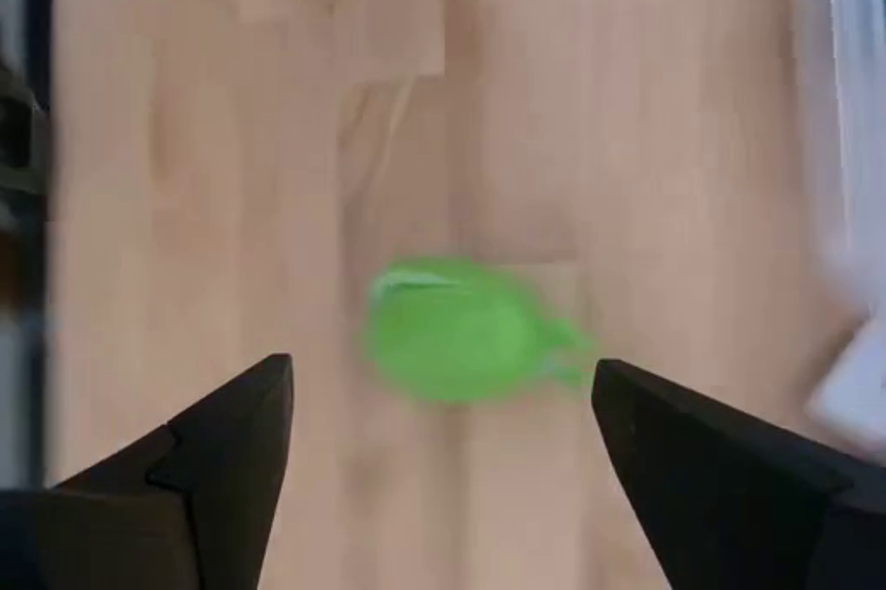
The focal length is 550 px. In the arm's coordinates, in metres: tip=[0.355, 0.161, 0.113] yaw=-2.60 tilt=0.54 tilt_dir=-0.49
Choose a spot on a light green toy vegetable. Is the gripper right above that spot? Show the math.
Light green toy vegetable: pixel (467, 341)
Spot straight below the gripper: (484, 367)
Error right in the image ≈ -0.005 m
Error up in the image ≈ 0.008 m
Image right, in the arm's axes = (cos(yaw), sin(yaw)) = (cos(-2.60), sin(-2.60)) = (-0.857, -0.516)
Image up, in the arm's axes = (-sin(yaw), cos(yaw)) = (0.516, -0.857)
Move = error right × image right + error up × image up = -0.005 × (-0.857, -0.516) + 0.008 × (0.516, -0.857) = (0.008, -0.004) m
Goal = tip + move = (0.355, 0.161) + (0.008, -0.004) = (0.363, 0.157) m
Length of the move = √(0.008² + (-0.004)²) = 0.009 m
Lined up (within 0.02 m)? 0.009 < 0.02, so yes
